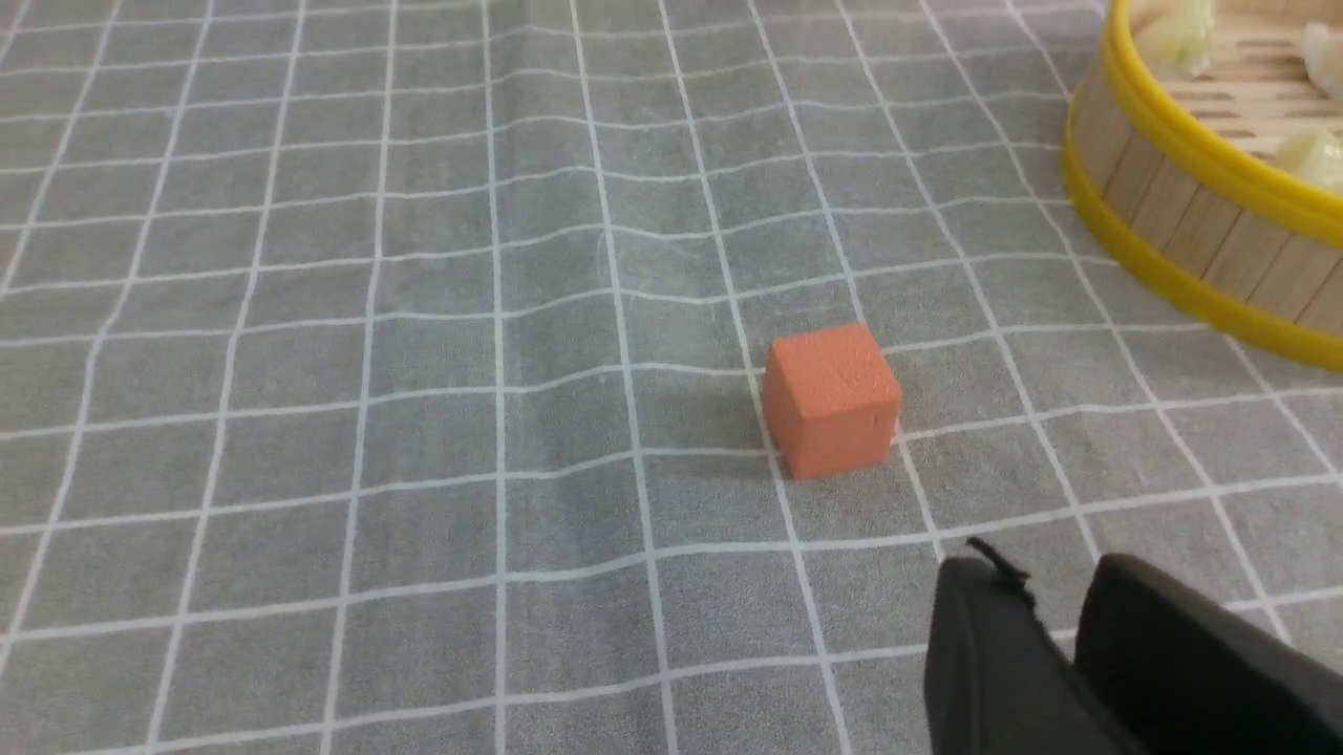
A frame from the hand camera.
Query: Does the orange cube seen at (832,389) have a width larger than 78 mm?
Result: Nope.
